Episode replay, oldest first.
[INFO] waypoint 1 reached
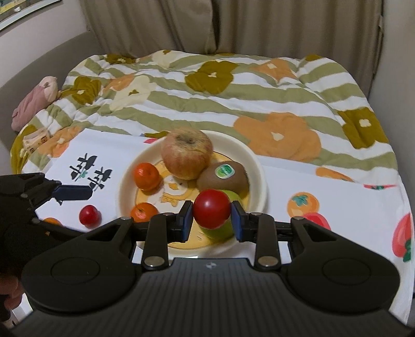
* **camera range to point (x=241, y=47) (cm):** 106.7
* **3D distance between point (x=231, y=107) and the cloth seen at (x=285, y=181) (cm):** 48.7
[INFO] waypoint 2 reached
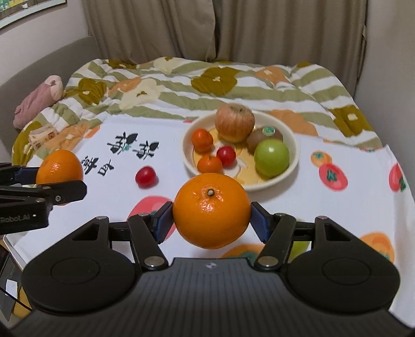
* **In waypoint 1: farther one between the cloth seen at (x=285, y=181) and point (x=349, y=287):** cloth seen at (x=285, y=181)
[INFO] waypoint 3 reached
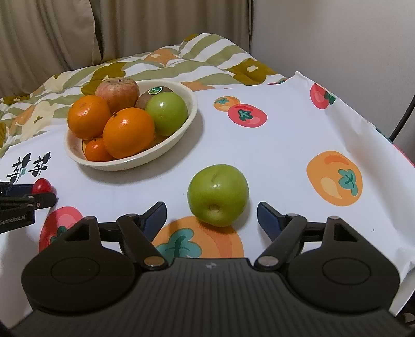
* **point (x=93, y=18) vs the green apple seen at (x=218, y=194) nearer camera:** green apple seen at (x=218, y=194)
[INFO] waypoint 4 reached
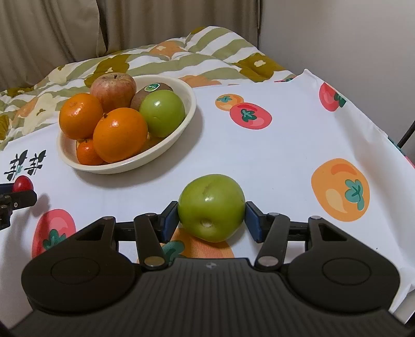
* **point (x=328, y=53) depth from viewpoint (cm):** 64.1
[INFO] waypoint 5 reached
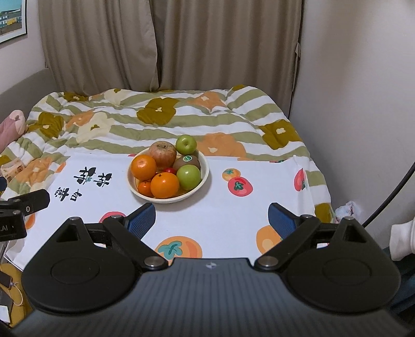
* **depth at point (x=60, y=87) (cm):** 131.9
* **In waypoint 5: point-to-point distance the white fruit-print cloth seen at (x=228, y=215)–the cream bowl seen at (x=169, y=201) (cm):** 12.5
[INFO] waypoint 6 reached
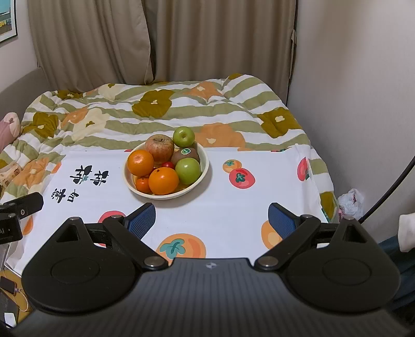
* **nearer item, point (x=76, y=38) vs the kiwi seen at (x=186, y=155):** kiwi seen at (x=186, y=155)
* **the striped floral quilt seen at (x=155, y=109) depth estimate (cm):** 100.1
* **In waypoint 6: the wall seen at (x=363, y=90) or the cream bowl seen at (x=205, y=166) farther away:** wall
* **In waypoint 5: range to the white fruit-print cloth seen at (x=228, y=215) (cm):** 38.8
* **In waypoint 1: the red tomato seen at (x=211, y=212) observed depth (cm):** 13.0
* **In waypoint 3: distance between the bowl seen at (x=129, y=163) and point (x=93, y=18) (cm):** 108.5
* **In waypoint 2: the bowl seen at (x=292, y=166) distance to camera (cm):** 26.5
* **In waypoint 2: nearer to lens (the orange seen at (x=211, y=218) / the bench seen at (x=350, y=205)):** orange
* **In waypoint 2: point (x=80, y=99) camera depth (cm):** 88.6
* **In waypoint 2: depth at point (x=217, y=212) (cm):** 11.2
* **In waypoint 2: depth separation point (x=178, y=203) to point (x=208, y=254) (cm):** 9.3
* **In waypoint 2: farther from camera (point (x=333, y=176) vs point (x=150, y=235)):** point (x=333, y=176)
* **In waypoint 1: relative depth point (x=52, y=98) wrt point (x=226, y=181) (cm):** 57.7
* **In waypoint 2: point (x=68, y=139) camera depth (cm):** 73.3
